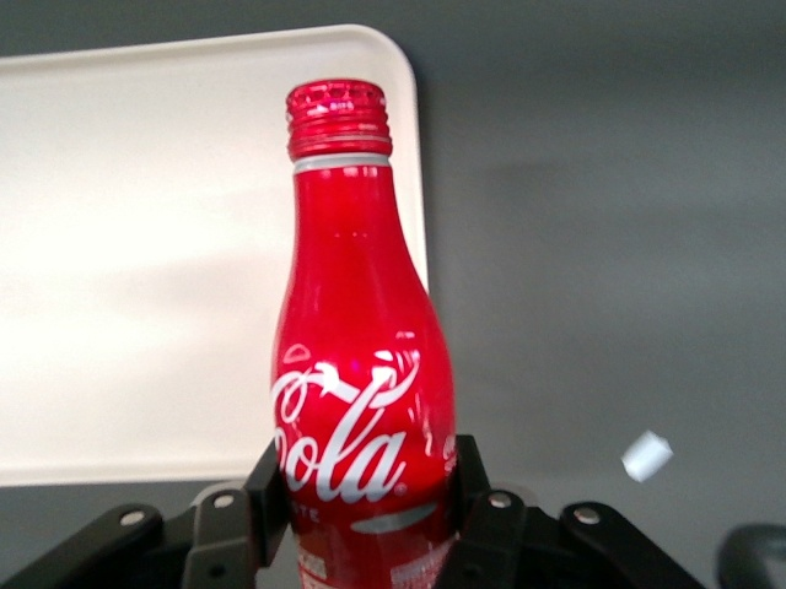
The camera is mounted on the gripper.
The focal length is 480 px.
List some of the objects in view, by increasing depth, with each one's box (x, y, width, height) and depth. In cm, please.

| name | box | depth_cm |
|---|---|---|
| white tray | [0, 26, 426, 460] | 29.4 |
| small white block | [621, 431, 52, 51] | 31.2 |

